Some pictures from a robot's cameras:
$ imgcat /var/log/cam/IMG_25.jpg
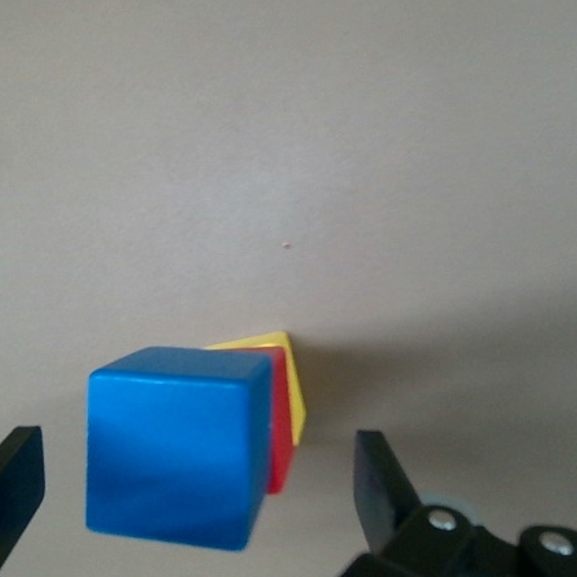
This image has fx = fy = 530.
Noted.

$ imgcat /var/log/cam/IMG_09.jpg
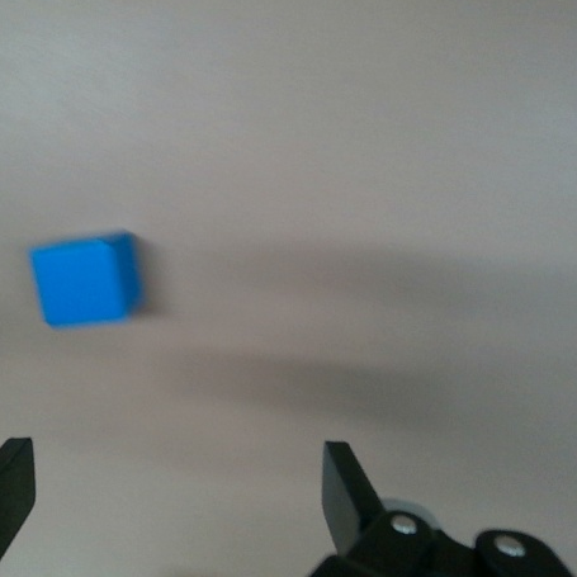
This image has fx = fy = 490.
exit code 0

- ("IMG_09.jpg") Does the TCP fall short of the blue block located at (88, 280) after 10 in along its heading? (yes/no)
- no
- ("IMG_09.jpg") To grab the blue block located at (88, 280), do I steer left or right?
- left
